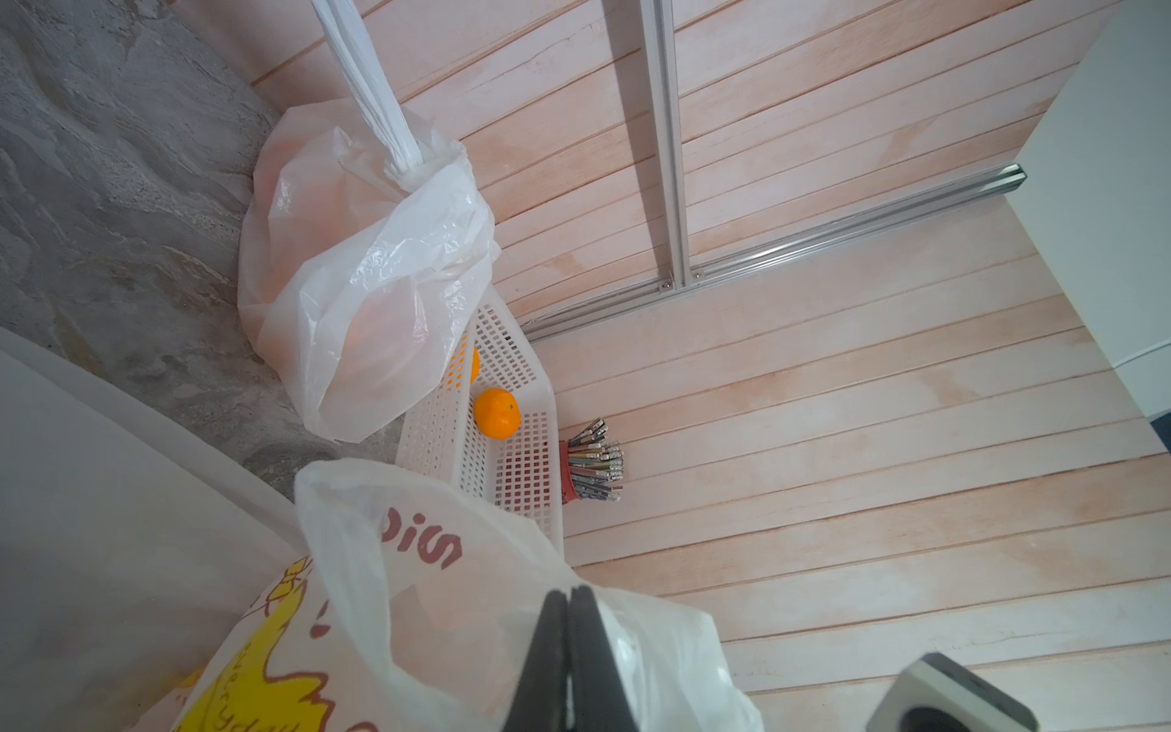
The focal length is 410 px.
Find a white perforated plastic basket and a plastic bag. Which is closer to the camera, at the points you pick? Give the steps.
White perforated plastic basket: pixel (510, 471), depth ≈ 61.9 cm
Plastic bag: pixel (368, 247), depth ≈ 24.8 cm
Depths: 24.8 < 61.9
Answer: plastic bag
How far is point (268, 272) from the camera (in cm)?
30.1
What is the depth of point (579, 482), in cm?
63.3
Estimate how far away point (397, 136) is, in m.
0.252
